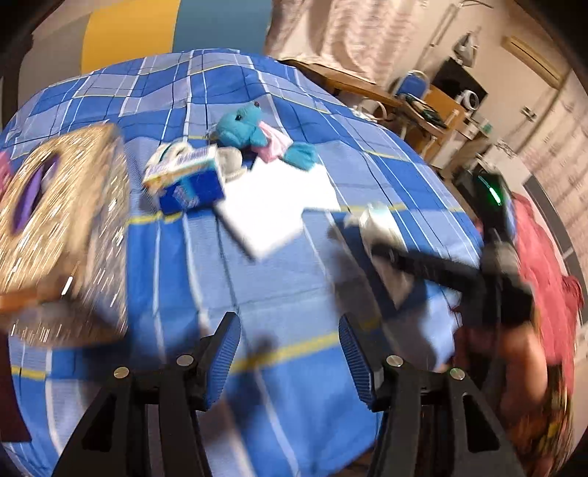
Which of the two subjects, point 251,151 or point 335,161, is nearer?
point 251,151

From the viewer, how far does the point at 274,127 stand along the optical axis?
1.186ft

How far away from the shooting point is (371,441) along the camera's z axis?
150 millimetres

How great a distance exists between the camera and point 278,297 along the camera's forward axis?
19.8 centimetres

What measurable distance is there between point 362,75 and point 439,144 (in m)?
1.07

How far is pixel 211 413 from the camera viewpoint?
0.13 m

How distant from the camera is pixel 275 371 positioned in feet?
0.54

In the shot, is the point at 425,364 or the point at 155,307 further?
the point at 425,364

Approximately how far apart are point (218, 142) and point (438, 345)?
0.41 metres

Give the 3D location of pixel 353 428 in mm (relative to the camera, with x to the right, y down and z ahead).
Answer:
(58, 153, 151)

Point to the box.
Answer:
(63, 235)

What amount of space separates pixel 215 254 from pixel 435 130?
1.75 meters

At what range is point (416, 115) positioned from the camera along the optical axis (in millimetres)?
1156

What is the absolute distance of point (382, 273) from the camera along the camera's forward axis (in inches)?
8.89

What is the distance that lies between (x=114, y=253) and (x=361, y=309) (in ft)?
0.73

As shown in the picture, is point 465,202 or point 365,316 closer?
point 365,316

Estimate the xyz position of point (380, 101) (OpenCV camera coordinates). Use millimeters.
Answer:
(440, -745, 825)

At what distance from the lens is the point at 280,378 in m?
0.16
